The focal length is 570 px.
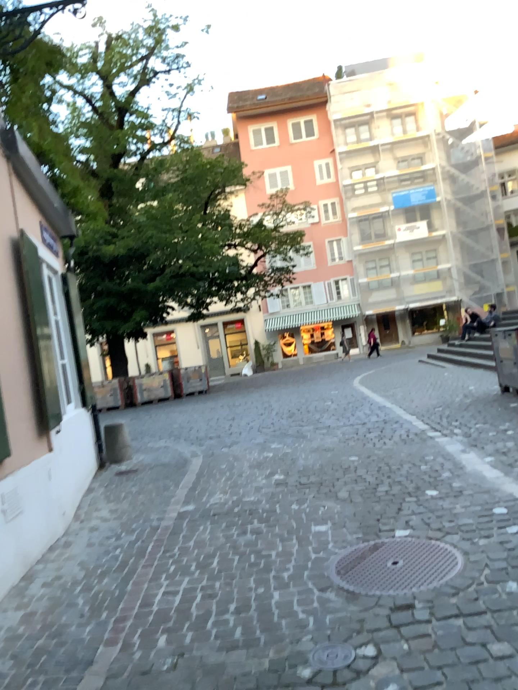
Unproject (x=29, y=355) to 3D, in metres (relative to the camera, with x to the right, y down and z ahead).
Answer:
(-1.70, 0.14, 4.28)

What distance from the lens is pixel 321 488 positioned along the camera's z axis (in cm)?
457

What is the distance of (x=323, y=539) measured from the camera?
11.5ft

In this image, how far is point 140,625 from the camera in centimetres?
280

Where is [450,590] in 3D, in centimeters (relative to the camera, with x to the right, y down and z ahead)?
(90, 119, 269)

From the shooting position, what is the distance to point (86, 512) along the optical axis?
4.70 metres

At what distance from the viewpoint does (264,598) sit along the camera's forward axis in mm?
2867

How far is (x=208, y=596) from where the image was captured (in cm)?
299

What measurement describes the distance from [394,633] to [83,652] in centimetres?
139

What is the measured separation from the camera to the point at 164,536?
3.98m

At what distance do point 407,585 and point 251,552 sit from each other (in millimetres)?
1019

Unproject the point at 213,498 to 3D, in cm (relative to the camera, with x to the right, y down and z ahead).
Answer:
(-36, 131, 466)

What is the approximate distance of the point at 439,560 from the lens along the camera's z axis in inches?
118

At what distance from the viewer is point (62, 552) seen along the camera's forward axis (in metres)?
3.86

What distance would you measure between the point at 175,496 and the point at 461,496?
2318 mm
